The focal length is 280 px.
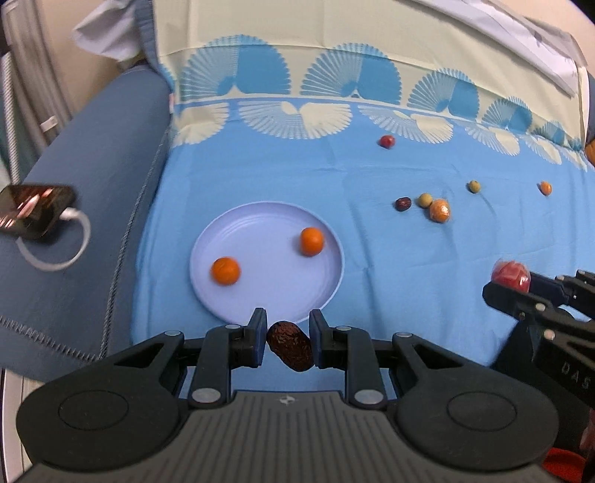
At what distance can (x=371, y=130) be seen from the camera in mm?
581

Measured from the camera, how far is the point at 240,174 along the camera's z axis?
489 millimetres

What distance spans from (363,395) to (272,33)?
68.3 cm

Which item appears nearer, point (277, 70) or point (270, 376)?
point (270, 376)

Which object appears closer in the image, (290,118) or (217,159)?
(217,159)

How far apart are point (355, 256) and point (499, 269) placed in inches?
9.39

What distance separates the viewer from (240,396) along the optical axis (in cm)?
6.0

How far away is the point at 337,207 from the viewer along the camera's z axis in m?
0.442

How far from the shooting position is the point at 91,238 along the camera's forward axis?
0.260m

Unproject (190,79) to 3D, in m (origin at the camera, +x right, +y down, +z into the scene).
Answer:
(-0.230, -0.391, 0.525)

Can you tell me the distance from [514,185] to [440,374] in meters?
0.698

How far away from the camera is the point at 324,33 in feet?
1.643

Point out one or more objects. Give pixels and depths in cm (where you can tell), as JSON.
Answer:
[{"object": "pale lilac plate", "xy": [208, 242], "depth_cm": 37.4}, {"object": "dark wrinkled red date", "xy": [290, 346], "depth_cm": 13.0}, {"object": "wrapped fruit", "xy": [511, 275], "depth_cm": 14.1}, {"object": "small orange", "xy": [545, 188]}, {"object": "white cable", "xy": [85, 233]}]

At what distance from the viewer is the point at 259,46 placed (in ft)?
1.674

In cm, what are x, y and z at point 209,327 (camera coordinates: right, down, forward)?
(-9.7, 9.5, 31.4)

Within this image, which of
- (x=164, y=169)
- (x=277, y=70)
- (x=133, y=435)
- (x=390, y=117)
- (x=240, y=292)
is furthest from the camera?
(x=390, y=117)

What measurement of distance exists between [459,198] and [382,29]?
455 mm

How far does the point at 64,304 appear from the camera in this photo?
203 mm
